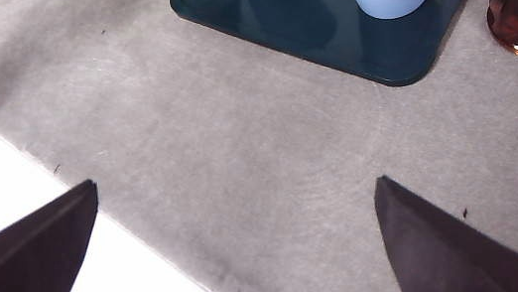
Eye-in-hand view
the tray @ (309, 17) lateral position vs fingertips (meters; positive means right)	+0.064
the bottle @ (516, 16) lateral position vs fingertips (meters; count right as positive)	+0.178
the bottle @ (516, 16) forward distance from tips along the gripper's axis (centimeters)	17.8
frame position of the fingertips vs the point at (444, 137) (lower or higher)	lower
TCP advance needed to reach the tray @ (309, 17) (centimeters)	28.2
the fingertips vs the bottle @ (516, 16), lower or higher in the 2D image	lower
